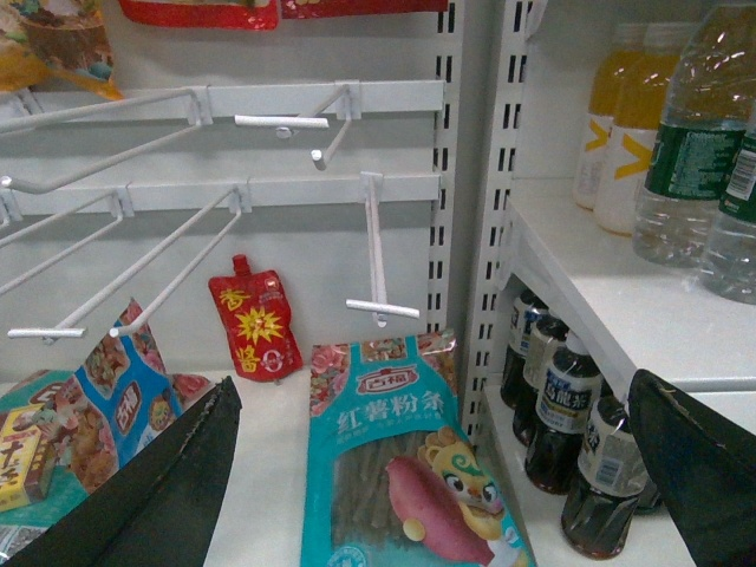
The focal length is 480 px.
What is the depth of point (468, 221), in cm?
61.9
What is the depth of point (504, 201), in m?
0.579
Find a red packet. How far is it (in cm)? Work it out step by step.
Location: (251, 300)
Endpoints: (236, 255), (275, 379)
Span in pixels = sqrt((275 - 236)^2 + (379 - 255)^2) = 130 px
Physical span: about 17.7 cm
Depth = focal length * physical span / span in pixels = 480 * 17.7 / 130 = 65.4 cm
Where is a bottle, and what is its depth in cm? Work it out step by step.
Location: (629, 34)
Endpoints: (574, 200), (630, 23)
Span in pixels = sqrt((630 - 574)^2 + (200 - 23)^2) = 186 px
Physical span: about 17.8 cm
Depth = focal length * physical span / span in pixels = 480 * 17.8 / 186 = 45.9 cm
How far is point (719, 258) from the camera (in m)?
0.351
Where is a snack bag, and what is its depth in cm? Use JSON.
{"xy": [399, 493], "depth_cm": 43.2}
